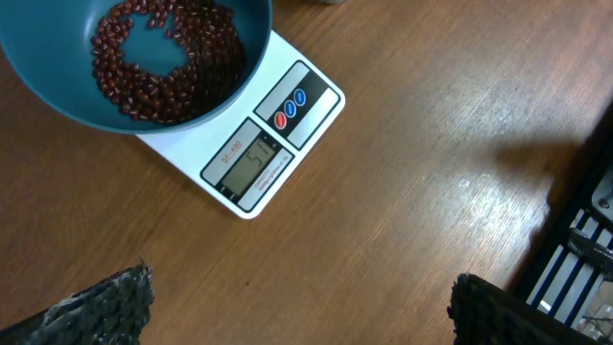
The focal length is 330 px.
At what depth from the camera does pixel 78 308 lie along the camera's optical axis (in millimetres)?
68

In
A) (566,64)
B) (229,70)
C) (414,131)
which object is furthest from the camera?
(566,64)

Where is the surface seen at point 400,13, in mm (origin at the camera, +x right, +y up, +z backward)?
(102, 172, -351)

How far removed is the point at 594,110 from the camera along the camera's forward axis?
37.4 cm

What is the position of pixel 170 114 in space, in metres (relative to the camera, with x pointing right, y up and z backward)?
(-0.109, 0.046, -0.260)

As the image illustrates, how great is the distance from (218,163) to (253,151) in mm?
32

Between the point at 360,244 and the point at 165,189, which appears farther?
the point at 360,244

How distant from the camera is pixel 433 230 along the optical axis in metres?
0.33

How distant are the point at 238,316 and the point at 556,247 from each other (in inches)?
12.76

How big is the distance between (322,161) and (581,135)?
0.30m

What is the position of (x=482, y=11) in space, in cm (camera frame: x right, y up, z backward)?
(20.0, 18.3, -36.7)

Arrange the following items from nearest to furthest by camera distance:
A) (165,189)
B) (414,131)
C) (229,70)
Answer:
(229,70) → (165,189) → (414,131)

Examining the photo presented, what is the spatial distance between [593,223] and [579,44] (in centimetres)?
21.1

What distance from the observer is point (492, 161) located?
34.7 centimetres

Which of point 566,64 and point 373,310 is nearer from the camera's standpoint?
point 373,310

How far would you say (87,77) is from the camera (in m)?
0.25

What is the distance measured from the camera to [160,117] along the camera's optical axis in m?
0.26

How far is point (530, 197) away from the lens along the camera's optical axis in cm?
34.9

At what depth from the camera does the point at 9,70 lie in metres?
0.29

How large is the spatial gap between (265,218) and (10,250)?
8.44 inches

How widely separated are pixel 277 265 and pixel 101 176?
0.579ft

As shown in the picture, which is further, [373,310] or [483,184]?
[483,184]

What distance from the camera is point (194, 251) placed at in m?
0.29
